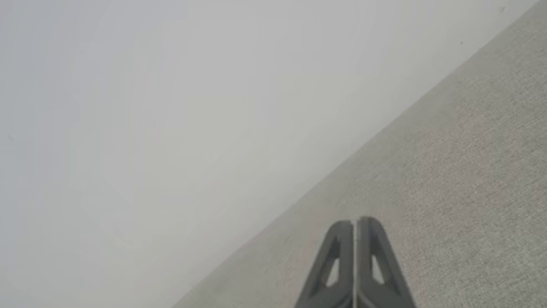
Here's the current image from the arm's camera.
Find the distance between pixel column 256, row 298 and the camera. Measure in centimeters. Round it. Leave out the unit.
42
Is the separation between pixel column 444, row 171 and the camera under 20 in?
yes
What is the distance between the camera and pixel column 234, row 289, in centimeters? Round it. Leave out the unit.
48
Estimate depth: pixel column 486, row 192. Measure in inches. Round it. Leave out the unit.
9
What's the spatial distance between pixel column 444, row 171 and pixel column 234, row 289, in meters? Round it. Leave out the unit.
0.29
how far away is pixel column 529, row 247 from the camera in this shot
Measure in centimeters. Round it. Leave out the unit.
19
